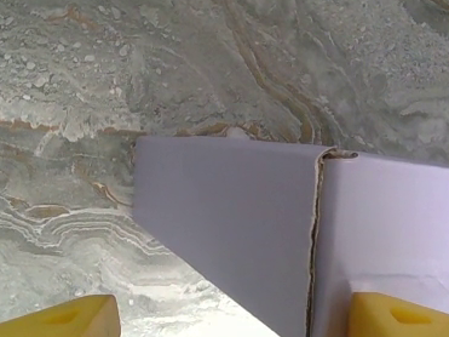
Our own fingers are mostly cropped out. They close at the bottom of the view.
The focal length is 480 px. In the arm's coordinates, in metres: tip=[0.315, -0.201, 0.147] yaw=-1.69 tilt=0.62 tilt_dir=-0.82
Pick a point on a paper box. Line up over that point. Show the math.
Paper box: at (294, 227)
Going straight down, the gripper lands at: (108, 223)
Error right in the image ≈ 0.013 m
Error up in the image ≈ 0.019 m
Image right, in the arm's axes = (cos(yaw), sin(yaw)) = (cos(-1.69), sin(-1.69)) = (-0.119, -0.993)
Image up, in the arm's axes = (-sin(yaw), cos(yaw)) = (0.993, -0.119)
Move = error right * image right + error up * image up = 0.013 * (-0.119, -0.993) + 0.019 * (0.993, -0.119) = (0.017, -0.015) m
Goal = tip + move = (0.315, -0.201) + (0.017, -0.015) = (0.332, -0.216) m
Distance to move = sqrt(0.017^2 + (-0.015)^2) = 0.023 m
Lined up to begin with (within 0.02 m)? 0.023 >= 0.02, so no
